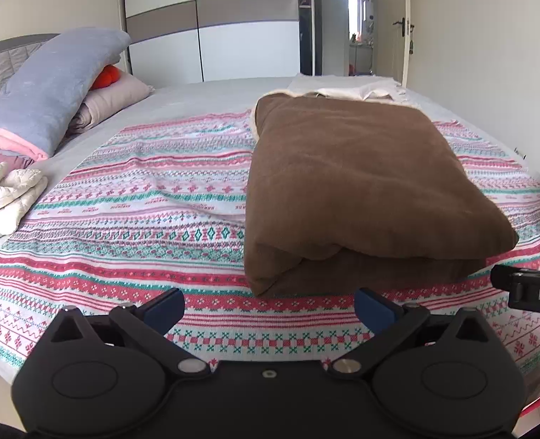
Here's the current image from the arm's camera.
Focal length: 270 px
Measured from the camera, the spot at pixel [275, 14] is 1714 millimetres away.
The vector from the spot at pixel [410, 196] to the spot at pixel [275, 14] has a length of 2270 millimetres.
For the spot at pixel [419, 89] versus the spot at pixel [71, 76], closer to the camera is the spot at pixel [71, 76].
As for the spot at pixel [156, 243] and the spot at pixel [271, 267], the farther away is the spot at pixel [156, 243].
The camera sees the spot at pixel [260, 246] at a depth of 210 millimetres.
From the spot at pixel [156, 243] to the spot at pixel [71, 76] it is 963 millimetres.
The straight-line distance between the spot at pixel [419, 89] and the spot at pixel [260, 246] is 2191 millimetres.
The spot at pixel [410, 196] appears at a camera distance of 206 millimetres.
